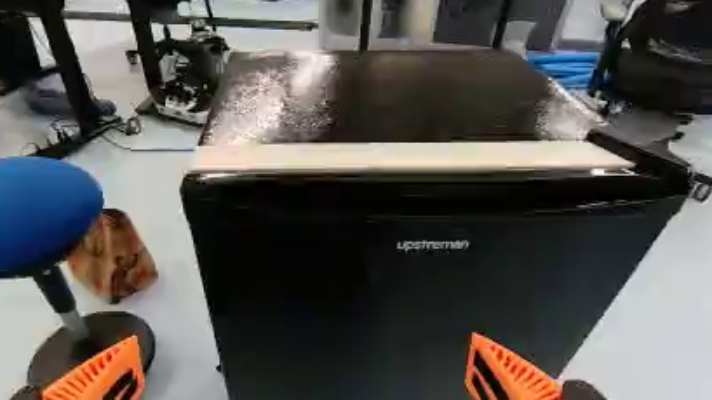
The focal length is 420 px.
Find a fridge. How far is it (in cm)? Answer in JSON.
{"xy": [373, 301], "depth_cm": 45.1}
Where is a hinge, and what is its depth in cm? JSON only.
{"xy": [681, 174], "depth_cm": 37.1}
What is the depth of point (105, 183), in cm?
187.3
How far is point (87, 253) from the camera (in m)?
1.289
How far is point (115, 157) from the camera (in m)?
2.069
